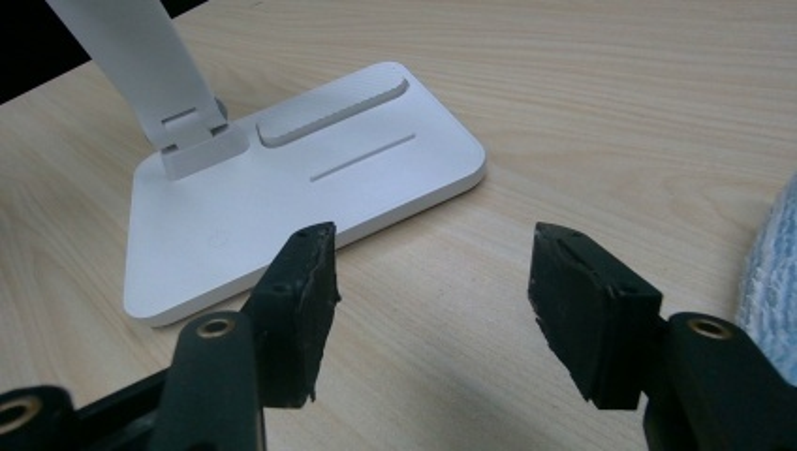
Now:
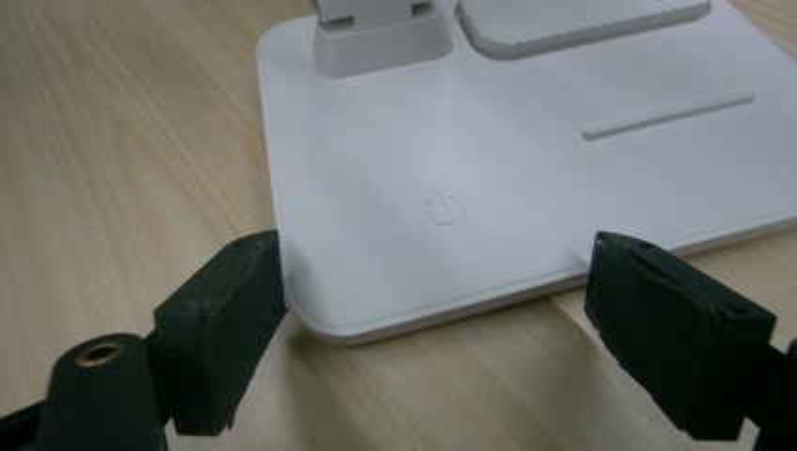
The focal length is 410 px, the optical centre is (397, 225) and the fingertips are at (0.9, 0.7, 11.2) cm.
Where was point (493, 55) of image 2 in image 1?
[271, 145]
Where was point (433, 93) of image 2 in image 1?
[233, 174]
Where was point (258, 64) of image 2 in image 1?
[132, 188]
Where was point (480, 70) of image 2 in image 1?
[262, 155]
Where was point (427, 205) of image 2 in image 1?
[210, 239]
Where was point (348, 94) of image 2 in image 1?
[183, 187]
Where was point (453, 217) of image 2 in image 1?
[223, 241]
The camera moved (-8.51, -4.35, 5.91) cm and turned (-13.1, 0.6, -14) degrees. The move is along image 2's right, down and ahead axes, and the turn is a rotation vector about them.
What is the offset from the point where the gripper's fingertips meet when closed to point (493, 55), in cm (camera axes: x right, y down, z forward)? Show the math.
Same point in image 1: (271, 145)
Lens distortion: small
Without the rotation = (271, 145) rotated by (13.1, -0.6, 14) degrees = (293, 9)
Parallax in x = 293 − 493 = -200 px
Pixels from centre = 293 − 397 = -104 px
Depth = (focal length × move right − pixels from centre × move ahead) / parallax = (410 × (-8.51) − (-104) × 5.91) / (-200) = (-3489.1 − (-614.64)) / (-200) = -2874.46 / (-200) = 14.4 cm
Right of the camera = (x − centre x) × depth / focal length = (493 − 397) × 14.4 / 410 = 3.4 cm
Down from the camera = (y − centre y) × depth / focal length = (55 − 225) × 14.4 / 410 = -6.0 cm
Offset = (right, down, depth) − fingertips = (3.4, -6.0, 14.4) − (0.9, 0.7, 11.2) = (2.5, -6.7, 3.2) cm
Would the fingertips close on that exact spot? no
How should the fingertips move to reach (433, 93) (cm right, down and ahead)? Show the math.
Same point in image 1: (233, 174)
Lens distortion: small
Without the rotation = (233, 174) rotated by (13.1, -0.6, 14) degrees = (247, 32)
Parallax in x = 247 − 433 = -186 px
Pixels from centre = 247 − 397 = -150 px
Depth = (focal length × move right − pixels from centre × move ahead) / parallax = (410 × (-8.51) − (-150) × 5.91) / (-186) = (-3489.1 − (-886.5)) / (-186) = -2602.6 / (-186) = 14.0 cm
Right of the camera = (x − centre x) × depth / focal length = (433 − 397) × 14.0 / 410 = 1.2 cm
Down from the camera = (y − centre y) × depth / focal length = (93 − 225) × 14.0 / 410 = -4.5 cm
Offset = (right, down, depth) − fingertips = (1.2, -4.5, 14.0) − (0.9, 0.7, 11.2) = (0.3, -5.2, 2.8) cm
Would the fingertips close on that exact spot? no
